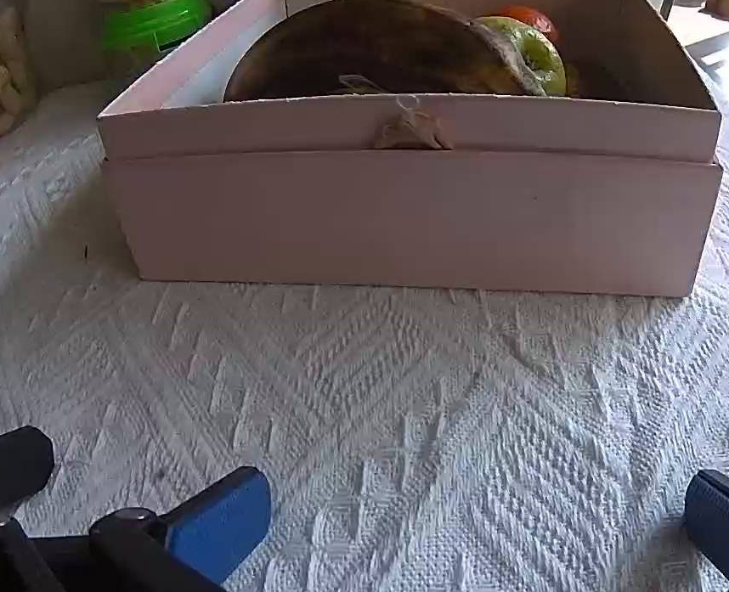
the box at [411, 212] range from camera: 19 cm
the surface at [472, 14] camera range: 30 cm
the surface at [649, 572] depth: 13 cm
camera depth of the surface at [77, 247]: 26 cm
the surface at [600, 393] camera distance: 17 cm
3D distance between the surface at [77, 247] and the box at [411, 212]: 16 cm
distance camera to the surface at [647, 114]: 16 cm
camera-to-surface at [451, 107] distance: 17 cm
